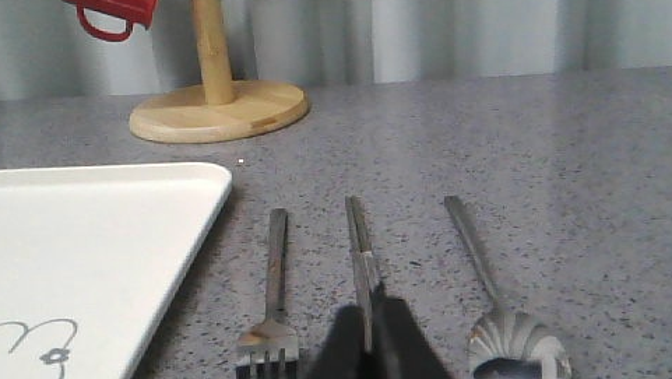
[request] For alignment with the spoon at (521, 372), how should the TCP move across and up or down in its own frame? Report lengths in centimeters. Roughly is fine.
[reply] 5 cm to the right, 9 cm down
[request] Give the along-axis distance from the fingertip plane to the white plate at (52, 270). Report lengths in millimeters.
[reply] 210 mm
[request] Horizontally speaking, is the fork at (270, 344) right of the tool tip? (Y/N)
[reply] N
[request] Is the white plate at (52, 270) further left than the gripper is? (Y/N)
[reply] Y
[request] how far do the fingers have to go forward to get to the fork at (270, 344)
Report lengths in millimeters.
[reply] 120 mm
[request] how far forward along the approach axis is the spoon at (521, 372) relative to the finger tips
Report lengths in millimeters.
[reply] 110 mm
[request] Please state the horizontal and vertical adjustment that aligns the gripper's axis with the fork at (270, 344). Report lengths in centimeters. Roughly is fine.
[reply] 4 cm to the left, 8 cm down
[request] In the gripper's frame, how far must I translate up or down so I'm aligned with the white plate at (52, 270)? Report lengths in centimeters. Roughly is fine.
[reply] 10 cm down
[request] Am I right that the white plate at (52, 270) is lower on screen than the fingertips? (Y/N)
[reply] N
